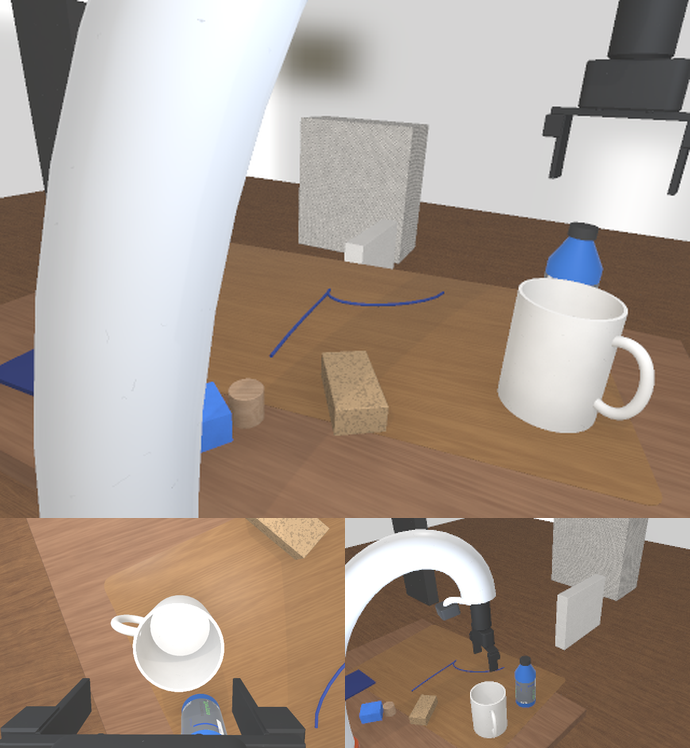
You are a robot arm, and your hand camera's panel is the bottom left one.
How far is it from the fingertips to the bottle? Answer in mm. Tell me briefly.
191 millimetres, roughly.
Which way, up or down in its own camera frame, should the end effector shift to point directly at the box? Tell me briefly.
In the picture, up.
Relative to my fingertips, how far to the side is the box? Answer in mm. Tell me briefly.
145 millimetres to the right, approximately.
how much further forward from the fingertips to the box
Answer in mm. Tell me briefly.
About 188 millimetres.
